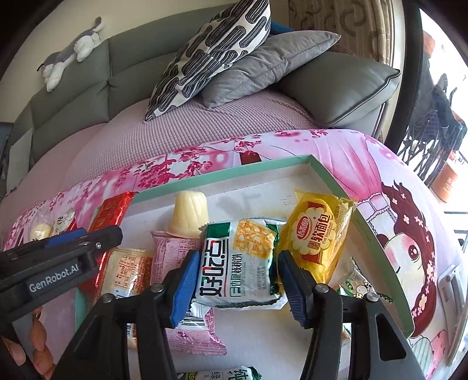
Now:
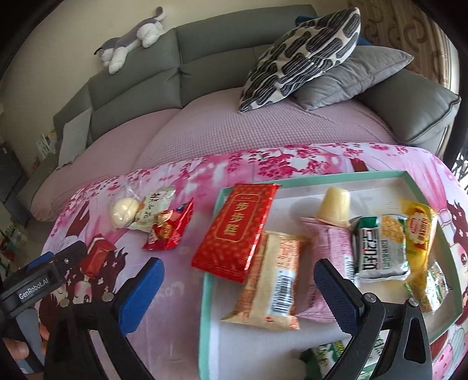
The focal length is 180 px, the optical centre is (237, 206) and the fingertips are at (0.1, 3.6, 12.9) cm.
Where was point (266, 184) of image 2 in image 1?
[121, 194]
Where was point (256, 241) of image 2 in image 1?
[103, 259]
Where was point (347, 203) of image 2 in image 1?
[201, 208]
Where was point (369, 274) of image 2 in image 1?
[212, 301]
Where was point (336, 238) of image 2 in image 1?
[174, 254]
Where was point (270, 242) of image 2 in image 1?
[111, 259]
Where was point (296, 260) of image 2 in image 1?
[137, 279]
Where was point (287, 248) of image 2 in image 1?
[127, 267]
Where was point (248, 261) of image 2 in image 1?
[97, 279]
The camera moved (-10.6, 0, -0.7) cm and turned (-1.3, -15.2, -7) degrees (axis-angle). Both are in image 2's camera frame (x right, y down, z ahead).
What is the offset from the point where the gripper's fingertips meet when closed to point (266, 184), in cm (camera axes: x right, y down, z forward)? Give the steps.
Match in image 1: (121, 194)
Lens distortion: too large to triangulate
Estimated depth ~ 19.8 cm
Right of the camera = (x - centre x) * depth / focal length = (266 - 237) * 19.8 / 180 = 3.2 cm
Down from the camera = (y - centre y) * depth / focal length = (184 - 206) * 19.8 / 180 = -2.4 cm
From the fingertips = (right, down, depth) - fingertips = (3.2, -2.4, 19.8) - (0.1, 3.6, 12.9) = (3.1, -6.0, 6.9) cm
Between the fingers? no
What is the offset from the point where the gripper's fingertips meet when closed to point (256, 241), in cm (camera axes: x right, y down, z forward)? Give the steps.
Match in image 1: (103, 259)
Lens distortion: too large to triangulate
Estimated depth ~ 15.8 cm
Right of the camera ~ 1.8 cm
Down from the camera ~ 3.2 cm
From the fingertips = (right, down, depth) - fingertips = (1.8, 3.2, 15.8) - (0.1, 3.6, 12.9) = (1.7, -0.4, 2.9) cm
Between the fingers? no
